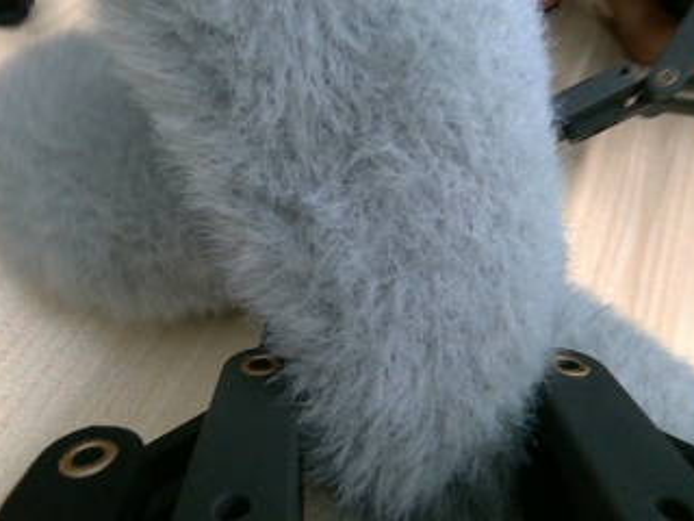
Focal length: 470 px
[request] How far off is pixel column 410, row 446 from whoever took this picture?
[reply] approximately 6.5 centimetres
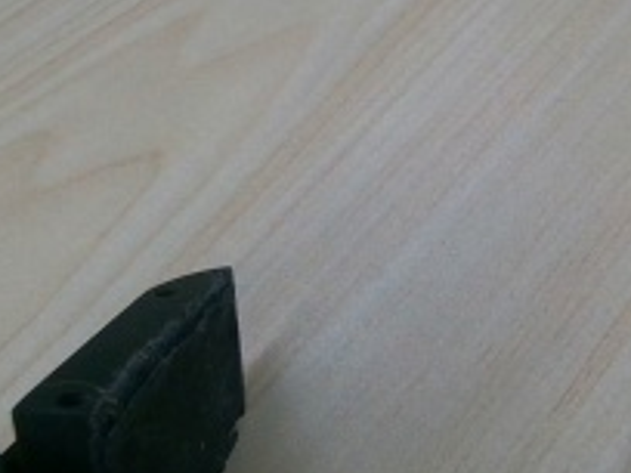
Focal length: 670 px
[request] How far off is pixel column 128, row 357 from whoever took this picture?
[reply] approximately 7.1 centimetres
